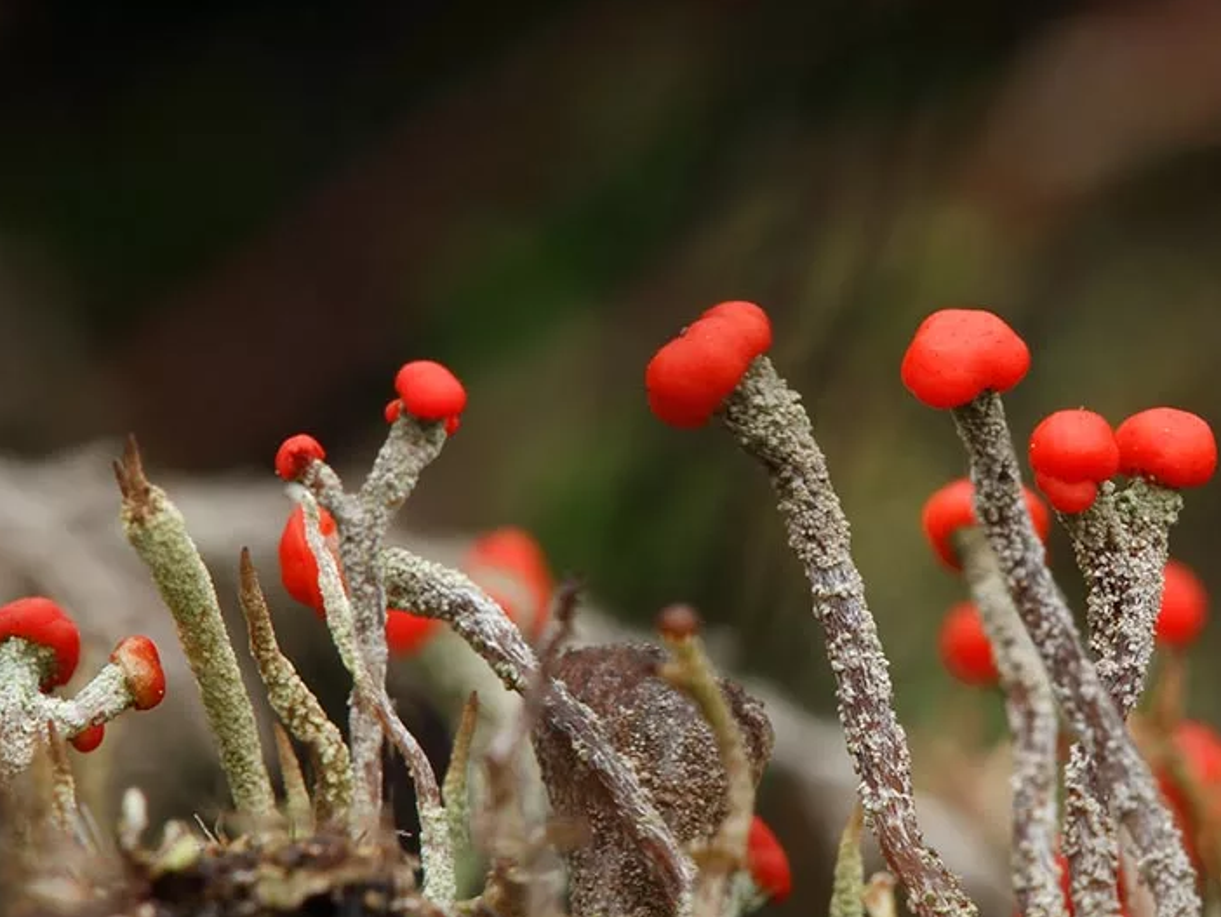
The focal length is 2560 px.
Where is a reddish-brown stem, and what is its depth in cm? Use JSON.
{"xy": [555, 700], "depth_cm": 7.8}
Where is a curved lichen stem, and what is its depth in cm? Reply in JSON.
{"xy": [1103, 754], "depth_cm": 7.2}
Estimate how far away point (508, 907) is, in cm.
7.1
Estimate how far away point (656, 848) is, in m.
0.078
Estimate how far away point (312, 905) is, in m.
0.066
